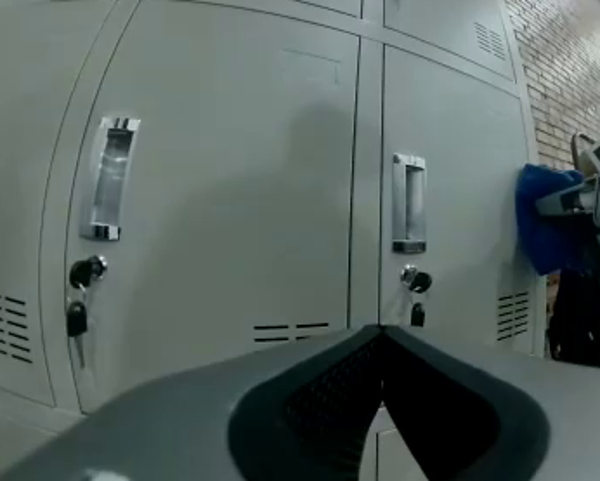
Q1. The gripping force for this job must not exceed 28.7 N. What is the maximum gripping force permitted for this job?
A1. The maximum permitted gripping force is 28.7 N.

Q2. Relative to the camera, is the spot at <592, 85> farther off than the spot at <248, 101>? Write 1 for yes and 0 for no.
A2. 1

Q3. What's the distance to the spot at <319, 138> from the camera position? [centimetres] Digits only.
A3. 25

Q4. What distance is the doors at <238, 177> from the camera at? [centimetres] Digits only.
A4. 24

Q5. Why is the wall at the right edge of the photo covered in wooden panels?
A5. The wall is brick, not wooden panels.

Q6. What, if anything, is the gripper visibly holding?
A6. The gripper is not visibly holding anything.

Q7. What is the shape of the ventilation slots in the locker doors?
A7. The ventilation slots are narrow and elongated.

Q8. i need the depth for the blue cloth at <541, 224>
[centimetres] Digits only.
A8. 25

